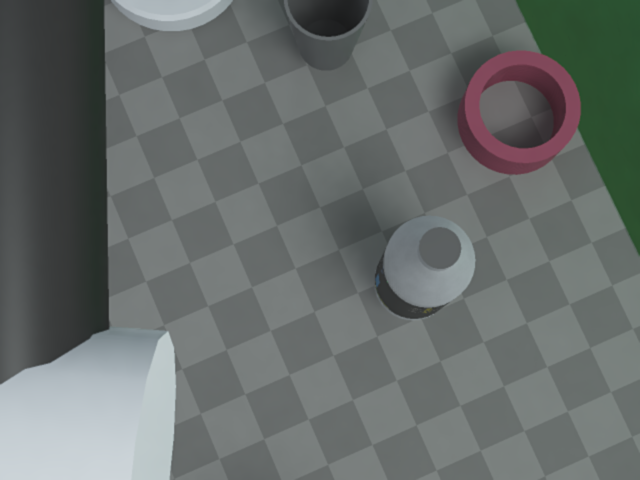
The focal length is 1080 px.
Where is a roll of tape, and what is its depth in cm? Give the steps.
Location: (539, 79)
Edges: (472, 156), (561, 67)
Size in pixels = sqrt((561 - 472)^2 + (156 - 67)^2) = 126 px
Physical size: about 11.0 cm
Distance = focal length * physical size / size in pixels = 1080 * 11.0 / 126 = 94.3 cm
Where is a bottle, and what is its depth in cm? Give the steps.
Location: (424, 267)
Edges: (392, 237), (453, 299)
Size in pixels = sqrt((453 - 392)^2 + (299 - 237)^2) = 87 px
Physical size: about 6.6 cm
Distance = focal length * physical size / size in pixels = 1080 * 6.6 / 87 = 81.9 cm
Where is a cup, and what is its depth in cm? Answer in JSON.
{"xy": [327, 25], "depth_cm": 99.6}
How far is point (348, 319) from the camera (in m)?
0.96
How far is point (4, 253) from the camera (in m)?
0.36
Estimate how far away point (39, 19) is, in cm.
36.7
